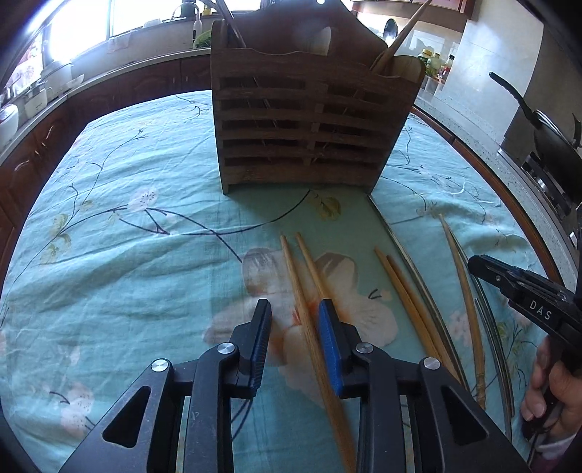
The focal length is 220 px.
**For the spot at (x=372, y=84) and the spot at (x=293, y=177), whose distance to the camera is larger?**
spot at (x=293, y=177)

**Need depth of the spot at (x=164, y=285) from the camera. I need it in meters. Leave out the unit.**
0.124

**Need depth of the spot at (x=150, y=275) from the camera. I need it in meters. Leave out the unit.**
0.126

